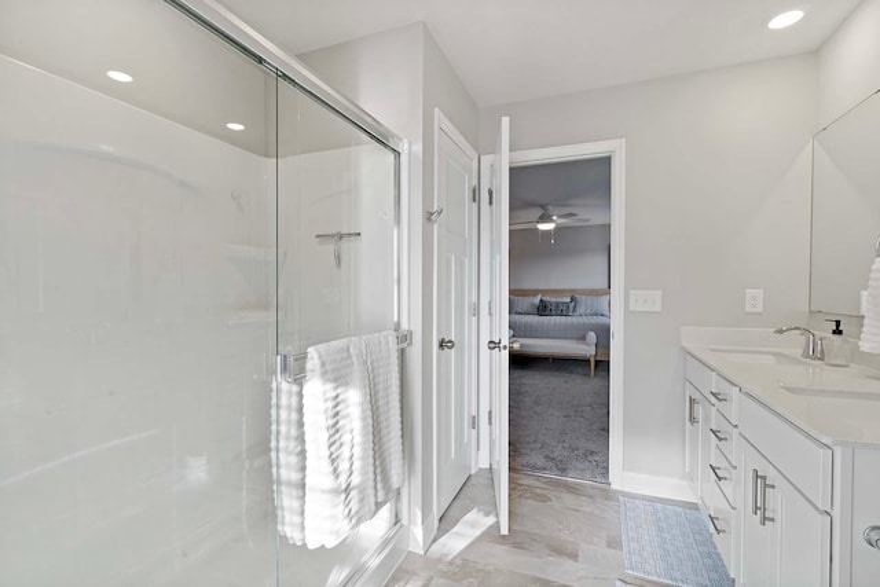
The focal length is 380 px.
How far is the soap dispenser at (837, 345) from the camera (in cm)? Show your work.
Endpoints: (837, 318), (837, 366)
Real size ≈ 21.0 cm
Size in the image = 366 - 318 = 48 px
Distance = focal length × real size / size in the image = 380 × 21.0 / 48 = 166.2 cm
